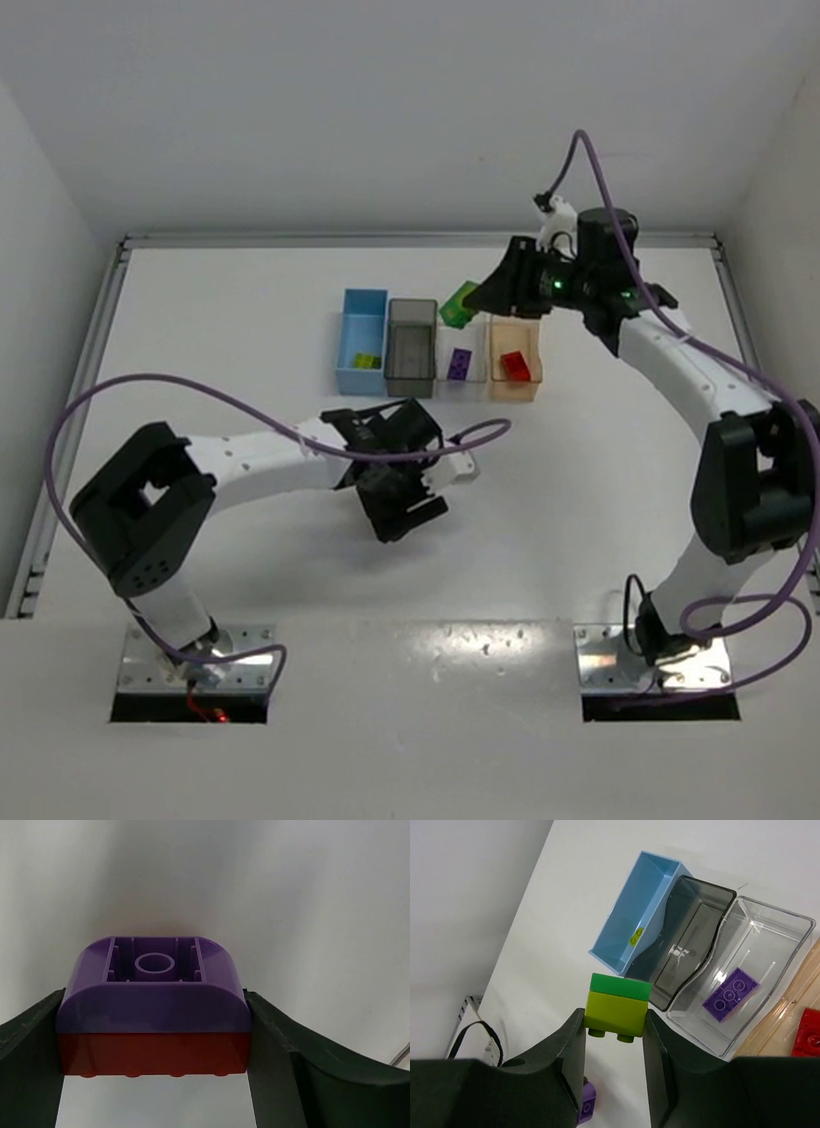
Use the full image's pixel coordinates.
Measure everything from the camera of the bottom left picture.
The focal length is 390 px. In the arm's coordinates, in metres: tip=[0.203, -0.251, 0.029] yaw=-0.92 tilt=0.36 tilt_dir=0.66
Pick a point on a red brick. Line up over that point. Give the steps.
Red brick: pixel (154, 1054)
Going straight down, the gripper lands at: (157, 999)
Offset right in the picture ≈ 0.001 m
Offset up in the picture ≈ -0.001 m
Picture right, in the arm's axes = (cos(yaw), sin(yaw)) = (cos(-0.92), sin(-0.92)) = (0.606, -0.796)
Picture up, in the arm's axes = (-sin(yaw), cos(yaw)) = (0.796, 0.606)
Move = offset right × picture right + offset up × picture up = 0.001 × (0.606, -0.796) + (-0.001) × (0.796, 0.606) = (0.000, -0.001) m
New position = tip + move = (0.203, -0.251) + (0.000, -0.001) = (0.203, -0.252) m
Distance to move = √(0.000² + (-0.001)²) = 0.001 m
Lined up already (within 0.02 m)? 0.001 < 0.02, so yes
